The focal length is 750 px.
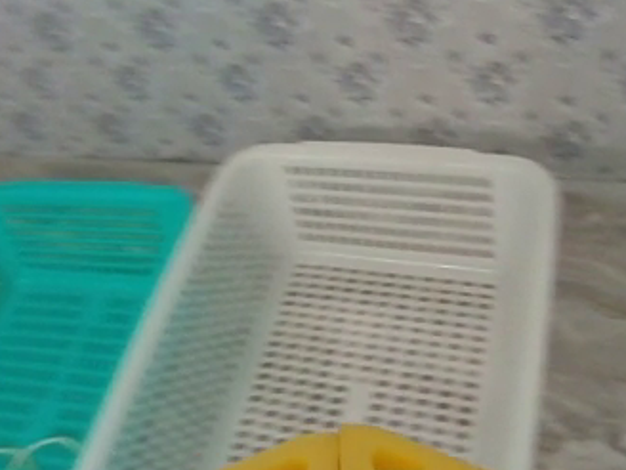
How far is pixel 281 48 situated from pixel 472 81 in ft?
0.54

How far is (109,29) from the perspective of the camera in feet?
2.20

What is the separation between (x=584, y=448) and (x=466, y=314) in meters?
0.13

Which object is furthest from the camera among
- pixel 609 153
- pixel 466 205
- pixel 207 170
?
pixel 207 170

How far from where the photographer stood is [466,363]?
0.56m

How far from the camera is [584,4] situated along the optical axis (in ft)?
1.69

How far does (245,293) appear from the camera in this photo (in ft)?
1.99

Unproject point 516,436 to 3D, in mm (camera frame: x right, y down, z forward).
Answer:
(113, 111, 419)

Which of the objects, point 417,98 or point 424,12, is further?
point 417,98

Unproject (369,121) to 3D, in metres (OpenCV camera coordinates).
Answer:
(0.052, -0.104, 0.674)

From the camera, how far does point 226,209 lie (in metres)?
0.59

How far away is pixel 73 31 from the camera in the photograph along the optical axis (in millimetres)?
686

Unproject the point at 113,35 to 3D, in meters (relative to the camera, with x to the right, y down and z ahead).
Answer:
(-0.183, -0.183, 0.675)

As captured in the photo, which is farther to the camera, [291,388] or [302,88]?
[302,88]

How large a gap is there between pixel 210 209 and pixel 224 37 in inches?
6.39

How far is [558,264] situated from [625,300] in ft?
0.19

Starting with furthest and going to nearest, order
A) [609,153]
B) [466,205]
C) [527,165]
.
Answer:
[609,153], [466,205], [527,165]

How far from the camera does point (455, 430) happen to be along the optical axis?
530mm

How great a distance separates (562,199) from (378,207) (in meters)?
0.16

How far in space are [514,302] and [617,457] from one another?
0.12 m

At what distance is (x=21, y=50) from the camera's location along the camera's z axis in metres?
0.73

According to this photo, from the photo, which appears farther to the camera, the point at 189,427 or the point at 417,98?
the point at 417,98

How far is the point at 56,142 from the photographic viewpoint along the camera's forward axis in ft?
2.77
